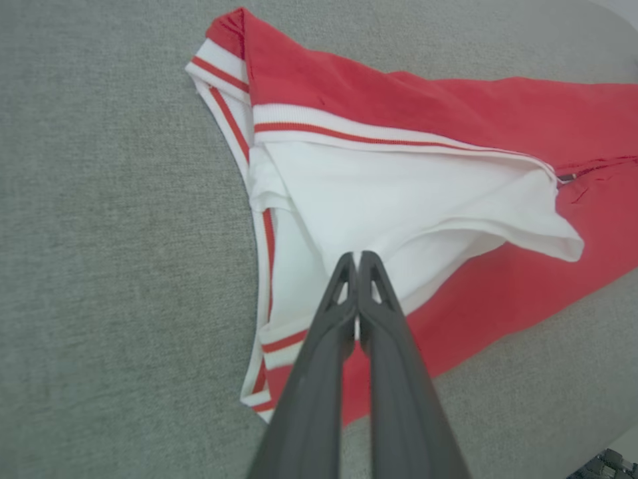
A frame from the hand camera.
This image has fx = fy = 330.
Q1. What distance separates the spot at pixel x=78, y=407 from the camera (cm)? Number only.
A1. 11.8

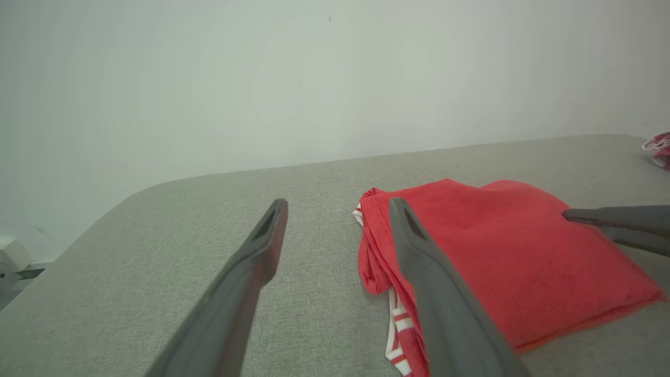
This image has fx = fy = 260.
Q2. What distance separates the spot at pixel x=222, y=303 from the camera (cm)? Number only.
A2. 6.3

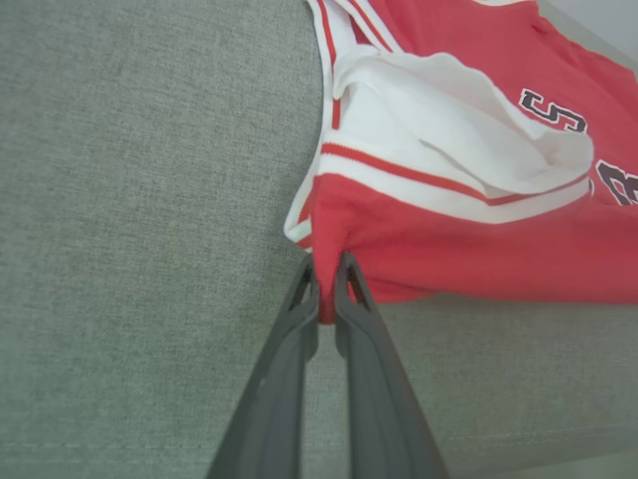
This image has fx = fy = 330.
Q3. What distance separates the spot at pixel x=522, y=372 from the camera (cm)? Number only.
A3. 16.2

